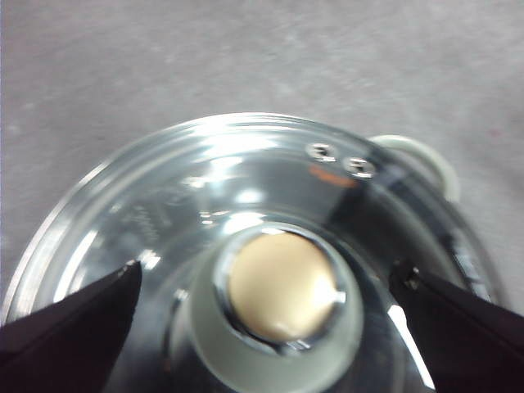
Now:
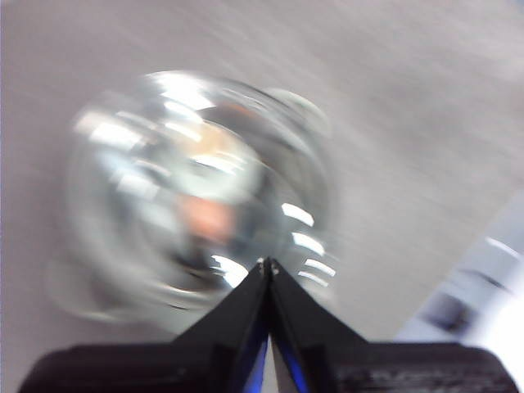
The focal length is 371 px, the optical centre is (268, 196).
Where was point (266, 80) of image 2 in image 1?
[330, 102]
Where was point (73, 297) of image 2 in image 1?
out of view
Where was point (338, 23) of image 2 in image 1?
[422, 24]
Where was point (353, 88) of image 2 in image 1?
[450, 112]
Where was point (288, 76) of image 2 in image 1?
[360, 96]
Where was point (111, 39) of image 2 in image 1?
[127, 50]
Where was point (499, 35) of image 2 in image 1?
out of view
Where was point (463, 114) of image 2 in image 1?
out of view
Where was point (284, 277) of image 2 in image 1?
on the gripper
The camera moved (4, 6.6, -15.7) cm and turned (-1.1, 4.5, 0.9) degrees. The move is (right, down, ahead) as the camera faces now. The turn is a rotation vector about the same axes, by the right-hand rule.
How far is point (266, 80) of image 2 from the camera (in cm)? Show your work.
Match in image 1: (330, 102)
Lens distortion: small
Without the rotation = (330, 102) rotated by (1.1, -4.5, -0.9) degrees = (299, 95)
Parallax in x = 299 - 266 = 33 px
Pixels from centre = 299 - 268 = 31 px
Depth = (focal length * move right - pixels from centre * move ahead) / parallax = (371 * 4 - 31 * (-15.7)) / 33 = (1484 - (-486.7)) / 33 = 1970.7 / 33 = 59.7 cm
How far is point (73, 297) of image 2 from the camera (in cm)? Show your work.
Match in image 1: out of view, so can't triangulate
Depth by eye ≈ 41.0 cm
